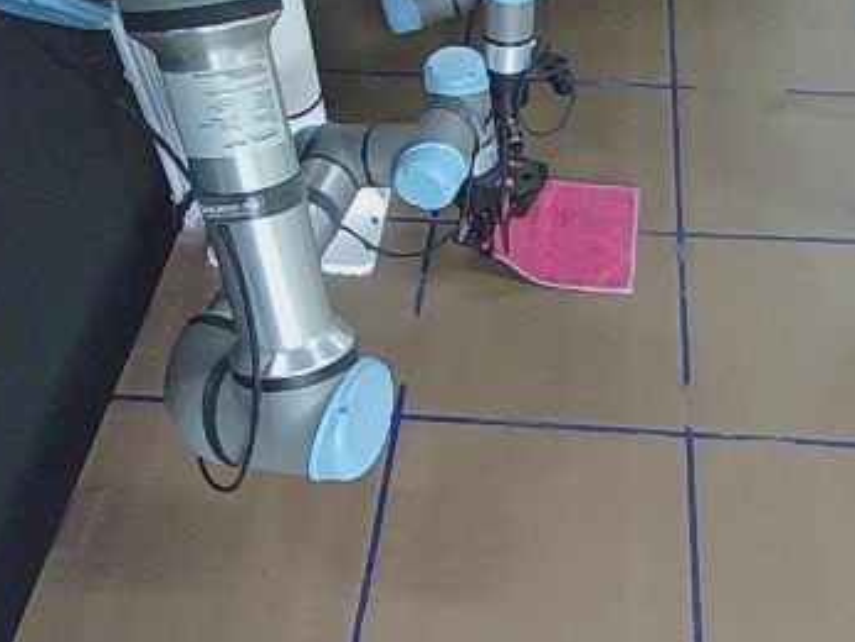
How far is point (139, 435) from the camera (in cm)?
123.2
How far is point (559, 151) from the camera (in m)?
1.585
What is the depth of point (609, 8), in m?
1.853
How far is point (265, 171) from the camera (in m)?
0.709
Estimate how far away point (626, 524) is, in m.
1.157
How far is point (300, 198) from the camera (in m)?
0.741
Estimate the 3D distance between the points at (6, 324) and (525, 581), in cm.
72.5
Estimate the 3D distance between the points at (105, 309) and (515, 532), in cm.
78.1
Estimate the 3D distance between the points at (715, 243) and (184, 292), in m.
0.829
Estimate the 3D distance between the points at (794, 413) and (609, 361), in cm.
26.7
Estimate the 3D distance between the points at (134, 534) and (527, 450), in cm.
51.2
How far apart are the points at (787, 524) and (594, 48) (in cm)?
108.6
